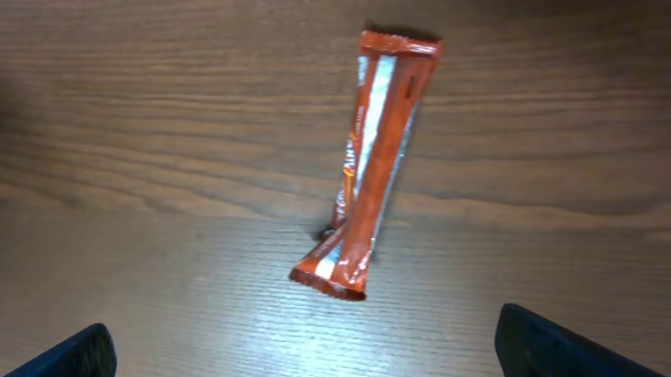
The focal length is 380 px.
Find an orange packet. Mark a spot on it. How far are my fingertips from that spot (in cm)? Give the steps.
Where the fingertips would meet: at (292, 347), depth ≈ 9.5 cm
Orange packet: at (396, 57), depth ≈ 23.5 cm
Forward = object depth - fingertip depth = 23.5 - 9.5 = 14.0 cm
Right of the fingertips ≈ 6.4 cm
Down from the fingertips ≈ -12.9 cm
Total distance = √(forward² + right² + down²) = √(14.0² + 6.4² + (-12.9)²) = 20.1 cm
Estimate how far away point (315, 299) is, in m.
0.292
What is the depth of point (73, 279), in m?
0.341
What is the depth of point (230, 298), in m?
0.308
